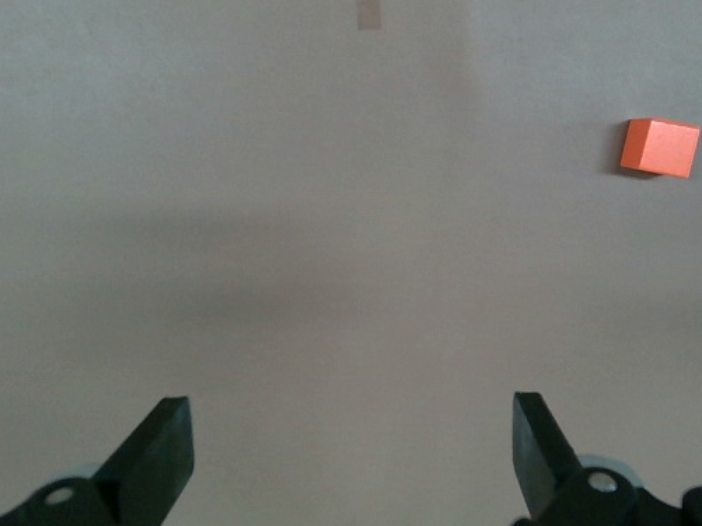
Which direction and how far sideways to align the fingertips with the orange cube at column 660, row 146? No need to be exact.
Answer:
Centering the tool tip on the orange cube at column 660, row 146 calls for a sideways translation of 26cm right.
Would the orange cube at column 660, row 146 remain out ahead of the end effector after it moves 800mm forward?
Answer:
No.
